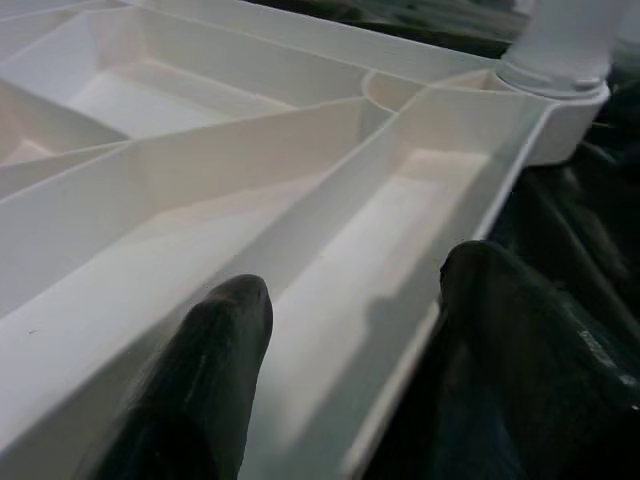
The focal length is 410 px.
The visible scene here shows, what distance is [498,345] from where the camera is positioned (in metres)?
0.078

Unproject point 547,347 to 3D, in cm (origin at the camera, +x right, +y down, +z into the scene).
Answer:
(3.6, 1.8, 6.6)

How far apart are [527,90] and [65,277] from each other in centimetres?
24.7

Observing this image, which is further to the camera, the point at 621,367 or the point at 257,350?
the point at 257,350

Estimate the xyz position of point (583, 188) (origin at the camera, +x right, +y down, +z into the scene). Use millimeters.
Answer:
(162, -31, 252)

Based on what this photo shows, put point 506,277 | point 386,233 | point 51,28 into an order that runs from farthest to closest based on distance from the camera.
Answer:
point 51,28
point 386,233
point 506,277

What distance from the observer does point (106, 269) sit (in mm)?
154

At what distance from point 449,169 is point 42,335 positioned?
19.9 centimetres

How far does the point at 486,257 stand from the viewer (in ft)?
0.293

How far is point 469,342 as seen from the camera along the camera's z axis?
91 mm

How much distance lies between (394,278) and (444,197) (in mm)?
66

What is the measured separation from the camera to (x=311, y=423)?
115 mm

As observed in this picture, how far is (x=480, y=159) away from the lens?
23.0 centimetres

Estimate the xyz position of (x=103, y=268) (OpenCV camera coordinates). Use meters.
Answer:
(-0.085, 0.012, 0.155)

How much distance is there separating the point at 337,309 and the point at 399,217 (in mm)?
64

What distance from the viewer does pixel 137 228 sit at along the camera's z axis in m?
0.172

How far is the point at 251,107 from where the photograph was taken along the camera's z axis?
10.43 inches

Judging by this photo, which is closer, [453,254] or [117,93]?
[453,254]

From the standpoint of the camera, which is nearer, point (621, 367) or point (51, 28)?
point (621, 367)

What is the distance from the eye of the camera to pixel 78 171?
142 mm

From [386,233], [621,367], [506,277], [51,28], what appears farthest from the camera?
[51,28]

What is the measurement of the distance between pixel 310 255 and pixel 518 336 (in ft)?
0.323

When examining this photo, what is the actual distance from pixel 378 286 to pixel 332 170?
0.049 m
